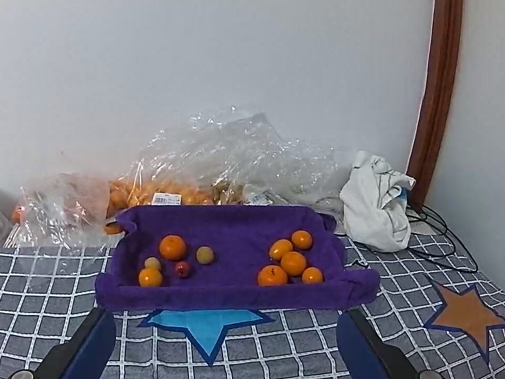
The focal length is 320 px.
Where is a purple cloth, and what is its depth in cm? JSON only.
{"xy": [241, 234], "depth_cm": 57.0}
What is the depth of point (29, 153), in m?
0.617
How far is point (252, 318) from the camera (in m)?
0.422
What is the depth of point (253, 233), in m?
0.574
